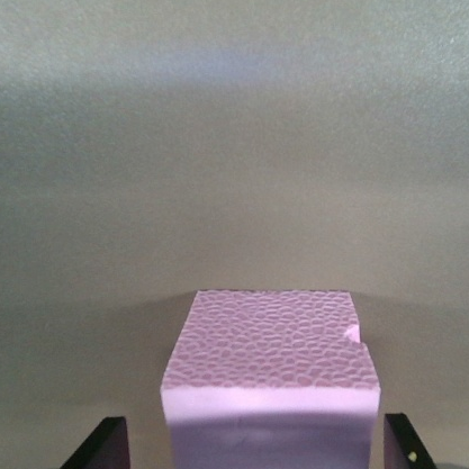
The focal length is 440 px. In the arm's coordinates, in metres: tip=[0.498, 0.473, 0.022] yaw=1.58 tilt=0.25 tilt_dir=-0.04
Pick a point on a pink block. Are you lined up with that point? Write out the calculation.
Pink block: pixel (271, 418)
Going straight down, the gripper lands at: (257, 421)
Gap right in the image ≈ 0.006 m
Gap up in the image ≈ 0.032 m
Image right, in the arm's axes = (cos(yaw), sin(yaw)) = (cos(1.58), sin(1.58)) = (-0.009, 1.000)
Image up, in the arm's axes = (-sin(yaw), cos(yaw)) = (-1.000, -0.009)
Move = gap right · image right + gap up · image up = 0.006 · (-0.009, 1.000) + 0.032 · (-1.000, -0.009) = (-0.032, 0.006) m
Target = tip + move = (0.498, 0.473) + (-0.032, 0.006) = (0.466, 0.479) m
Distance to move = √((-0.032)² + 0.006²) = 0.033 m
Lined up (within 0.02 m)? 0.033 ≥ 0.02, so no
